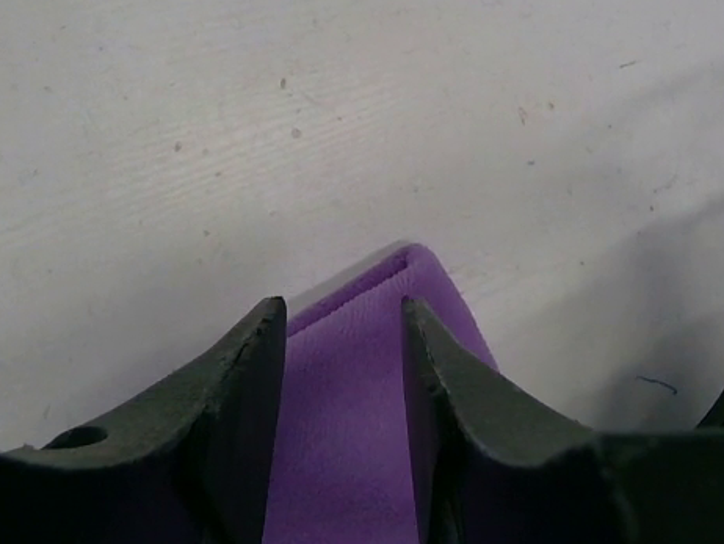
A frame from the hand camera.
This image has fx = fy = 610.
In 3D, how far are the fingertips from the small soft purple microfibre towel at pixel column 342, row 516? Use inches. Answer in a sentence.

The small soft purple microfibre towel at pixel column 342, row 516 lies roughly 4.2 inches from the fingertips.

